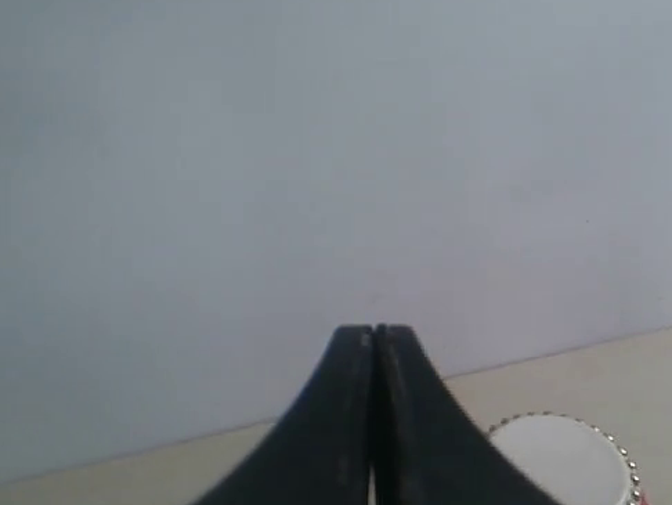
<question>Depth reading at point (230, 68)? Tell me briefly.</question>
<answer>Its depth is about 0.541 m.</answer>
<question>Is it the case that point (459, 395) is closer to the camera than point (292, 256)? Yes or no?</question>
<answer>No</answer>
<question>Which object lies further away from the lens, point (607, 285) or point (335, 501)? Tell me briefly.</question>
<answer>Point (607, 285) is further.</answer>
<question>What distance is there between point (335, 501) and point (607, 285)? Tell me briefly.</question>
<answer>My estimate is 0.755 m.</answer>
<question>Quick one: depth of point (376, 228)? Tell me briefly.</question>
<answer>The camera is 0.658 m from point (376, 228).</answer>
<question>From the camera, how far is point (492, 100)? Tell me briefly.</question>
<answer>The depth is 0.608 m.</answer>
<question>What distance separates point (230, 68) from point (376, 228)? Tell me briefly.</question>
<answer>Roughly 0.211 m in a straight line.</answer>
